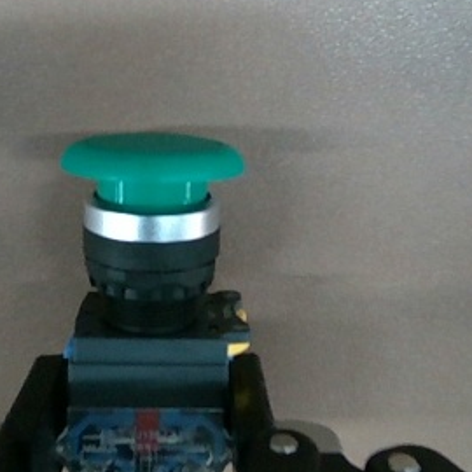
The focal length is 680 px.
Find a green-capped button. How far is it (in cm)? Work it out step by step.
Location: (145, 172)
Endpoints: (72, 173), (240, 173)
Size in the image = 240 - 72 = 168 px
True size ≈ 3.3 cm
Depth = focal length * true size / size in the image = 680 * 3.3 / 168 = 13.4 cm
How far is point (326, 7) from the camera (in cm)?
15.7
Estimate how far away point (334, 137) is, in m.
0.163
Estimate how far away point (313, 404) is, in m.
0.175
